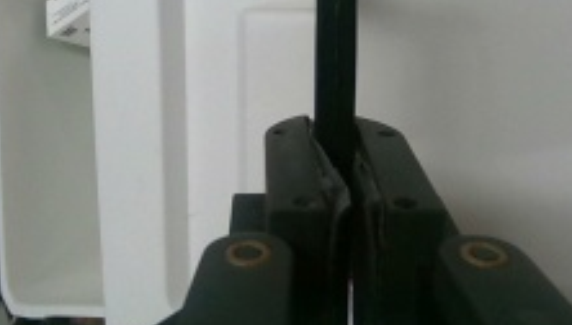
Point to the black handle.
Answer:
[333, 32]

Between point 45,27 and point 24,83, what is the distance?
0.157 ft

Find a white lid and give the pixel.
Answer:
[570,16]

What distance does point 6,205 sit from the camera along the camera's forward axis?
36.8 centimetres

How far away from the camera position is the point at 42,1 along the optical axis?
40.2 cm

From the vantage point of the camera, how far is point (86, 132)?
425 millimetres

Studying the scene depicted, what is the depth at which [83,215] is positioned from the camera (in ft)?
1.347

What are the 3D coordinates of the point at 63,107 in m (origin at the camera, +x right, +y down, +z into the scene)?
(-0.166, -0.042, 0.413)

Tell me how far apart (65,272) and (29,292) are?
0.100 ft

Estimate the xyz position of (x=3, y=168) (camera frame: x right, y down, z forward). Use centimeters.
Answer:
(-18.8, 0.4, 37.0)

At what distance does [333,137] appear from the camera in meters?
0.101

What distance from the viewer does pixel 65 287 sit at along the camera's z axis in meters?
0.374

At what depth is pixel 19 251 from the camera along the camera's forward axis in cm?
36.9

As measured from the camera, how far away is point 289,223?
0.080 meters
